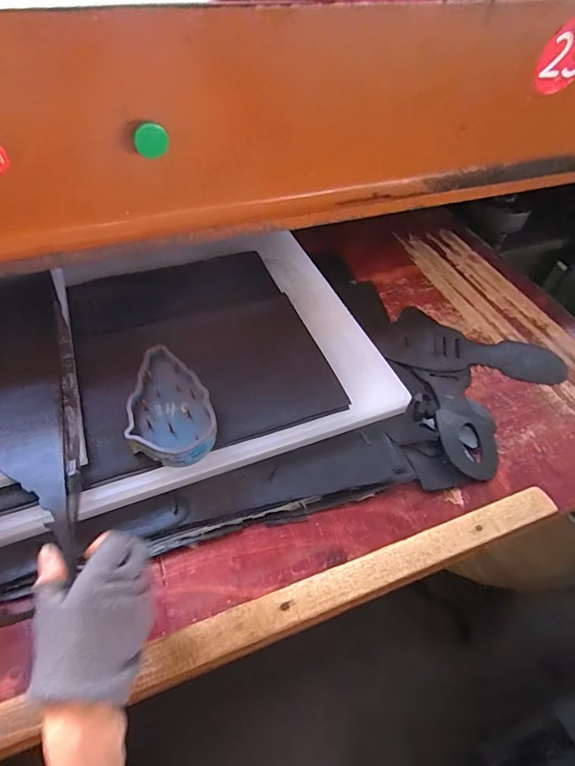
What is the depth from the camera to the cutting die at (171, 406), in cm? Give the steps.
Edges: (164, 346), (164, 466)
Physical size across the view ≈ 14.1 cm
Size in the image = 466 - 346 = 120 px
Focal length ≈ 430 px
Distance = focal length × physical size / size in the image = 430 × 14.1 / 120 = 50.5 cm
